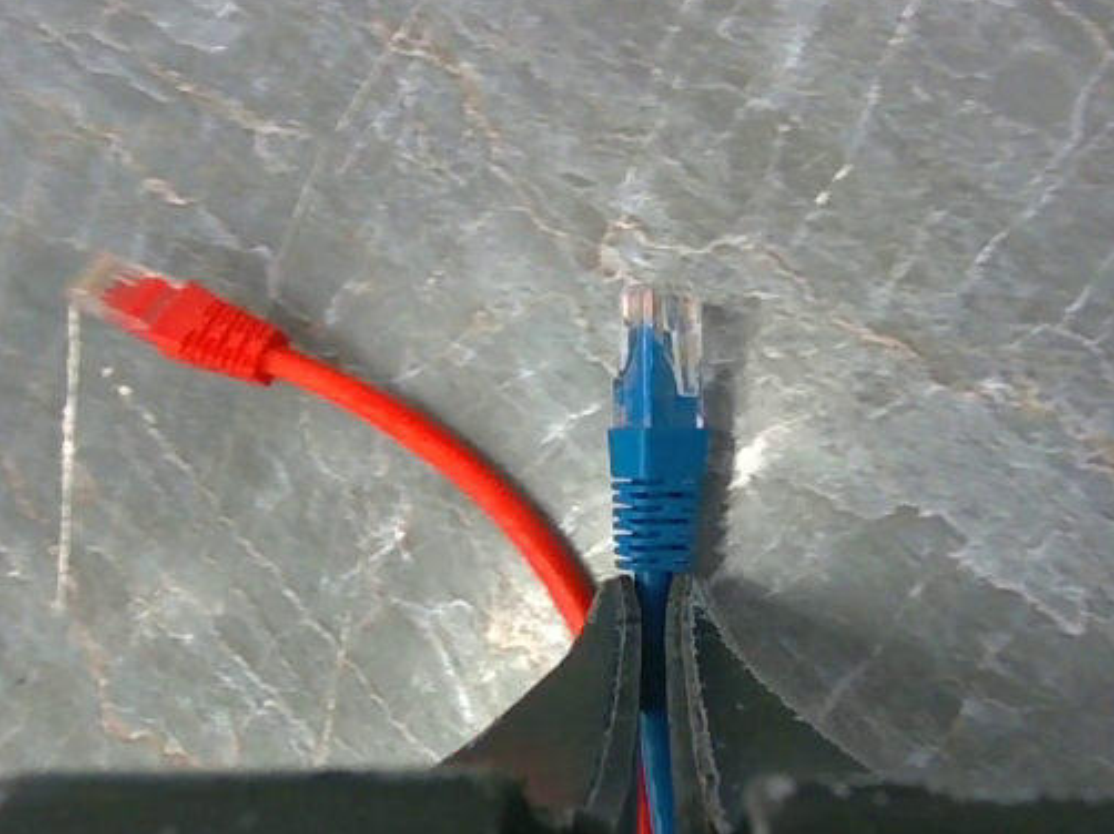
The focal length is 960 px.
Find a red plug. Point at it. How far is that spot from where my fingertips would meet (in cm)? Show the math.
Where the fingertips would meet: at (660, 597), depth ≈ 14.9 cm
Red plug: at (158, 307), depth ≈ 18.6 cm
Ahead = object depth − fingertip depth = 18.6 − 14.9 = 3.7 cm
Right of the fingertips ≈ -9.8 cm
Down from the fingertips ≈ -5.2 cm
Total distance = √(ahead² + right² + down²) = √(3.7² + (-9.8)² + (-5.2)²) = 11.7 cm
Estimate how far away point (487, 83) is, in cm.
17.4
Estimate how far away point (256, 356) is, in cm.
17.8
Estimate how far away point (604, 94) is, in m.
0.165
